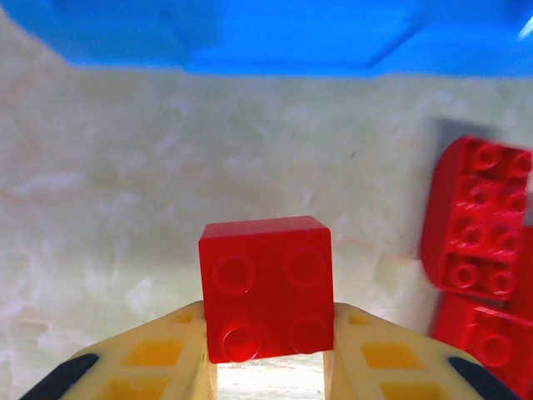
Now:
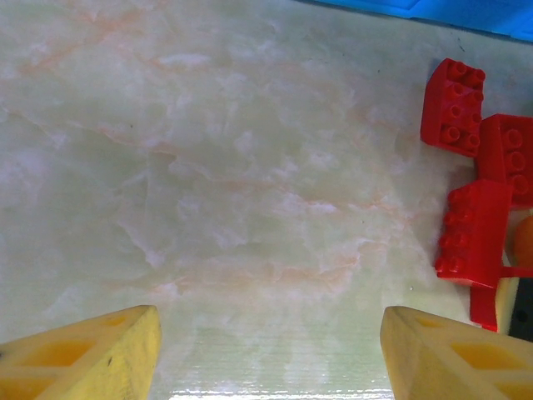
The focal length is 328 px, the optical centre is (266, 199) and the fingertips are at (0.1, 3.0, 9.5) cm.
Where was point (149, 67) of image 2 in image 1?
[1, 201]
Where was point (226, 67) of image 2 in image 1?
[108, 185]
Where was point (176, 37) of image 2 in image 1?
[33, 149]
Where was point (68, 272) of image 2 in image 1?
out of view
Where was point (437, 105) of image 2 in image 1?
[446, 216]
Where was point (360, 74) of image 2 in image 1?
[321, 165]
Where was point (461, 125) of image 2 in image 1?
[482, 256]
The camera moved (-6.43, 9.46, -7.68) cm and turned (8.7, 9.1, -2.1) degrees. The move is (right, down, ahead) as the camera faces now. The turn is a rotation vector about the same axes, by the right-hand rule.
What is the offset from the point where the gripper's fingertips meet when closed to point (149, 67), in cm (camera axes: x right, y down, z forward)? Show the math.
Match in image 1: (1, 201)
Lens distortion: small
Without the rotation = (1, 201) rotated by (-8.7, -9.1, 2.1) degrees = (-104, 243)
Parallax in x = -104 − 149 = -253 px
Pixels from centre = -104 − 266 = -370 px
Depth = (focal length × move right − pixels from centre × move ahead) / parallax = (328 × (-6.43) − (-370) × (-7.68)) / (-253) = (-2109.04 − 2841.6) / (-253) = -4950.64 / (-253) = 19.6 cm
Right of the camera ≈ -7.1 cm
Down from the camera ≈ -8.0 cm
From the fingertips = (right, down, depth) − fingertips = (-7.1, -8.0, 19.6) − (0.1, 3.0, 9.5) = (-7.2, -11.0, 10.1) cm
Between the fingers? no
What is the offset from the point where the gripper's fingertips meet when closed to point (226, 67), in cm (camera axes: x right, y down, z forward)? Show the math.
Match in image 1: (108, 185)
Lens distortion: small
Without the rotation = (108, 185) rotated by (-8.7, -9.1, 2.1) degrees = (37, 229)
Parallax in x = 37 − 226 = -189 px
Pixels from centre = 37 − 266 = -229 px
Depth = (focal length × move right − pixels from centre × move ahead) / parallax = (328 × (-6.43) − (-229) × (-7.68)) / (-189) = (-2109.04 − 1758.72) / (-189) = -3867.76 / (-189) = 20.5 cm
Right of the camera = (x − centre x) × depth / focal length = (226 − 266) × 20.5 / 328 = -2.5 cm
Down from the camera = (y − centre y) × depth / focal length = (67 − 199) × 20.5 / 328 = -8.2 cm
From the fingertips = (right, down, depth) − fingertips = (-2.5, -8.2, 20.5) − (0.1, 3.0, 9.5) = (-2.6, -11.2, 11.0) cm
Between the fingers? no
